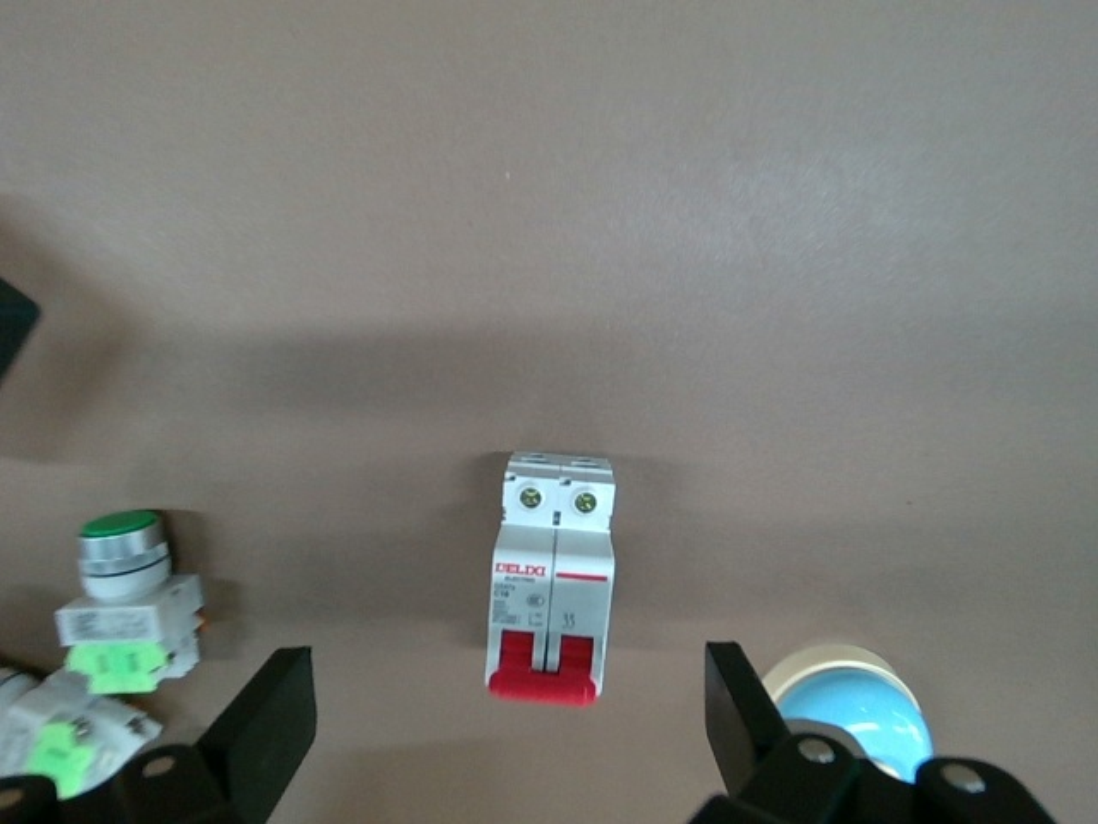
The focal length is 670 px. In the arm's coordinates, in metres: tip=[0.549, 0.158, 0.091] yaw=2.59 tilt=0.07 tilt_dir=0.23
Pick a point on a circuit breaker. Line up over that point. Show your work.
Circuit breaker: at (553, 575)
Spot straight below the gripper: (521, 596)
Offset right in the picture ≈ 0.009 m
Offset up in the picture ≈ 0.006 m
Picture right, in the arm's axes = (cos(yaw), sin(yaw)) = (cos(2.59), sin(2.59)) = (-0.852, 0.524)
Picture up, in the arm's axes = (-sin(yaw), cos(yaw)) = (-0.524, -0.852)
Move = offset right · picture right + offset up · picture up = 0.009 · (-0.852, 0.524) + 0.006 · (-0.524, -0.852) = (-0.011, 0.000) m
Target = tip + move = (0.549, 0.158) + (-0.011, 0.000) = (0.538, 0.158) m
Distance to move = √((-0.011)² + 0.000²) = 0.011 m
Lined up already (within 0.02 m)? 0.011 < 0.02, so yes
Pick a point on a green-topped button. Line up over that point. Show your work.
Green-topped button: at (120, 586)
Spot straight below the gripper: (521, 596)
Offset right in the picture ≈ -0.151 m
Offset up in the picture ≈ -0.014 m
Picture right, in the arm's axes = (cos(yaw), sin(yaw)) = (cos(2.59), sin(2.59)) = (-0.852, 0.524)
Picture up, in the arm's axes = (-sin(yaw), cos(yaw)) = (-0.524, -0.852)
Move = offset right · picture right + offset up · picture up = -0.151 · (-0.852, 0.524) + (-0.014) · (-0.524, -0.852) = (0.136, -0.067) m
Target = tip + move = (0.549, 0.158) + (0.136, -0.067) = (0.685, 0.091) m
Distance to move = √(0.136² + (-0.067)²) = 0.152 m
Lined up already (within 0.02 m)? 0.152 ≥ 0.02, so no
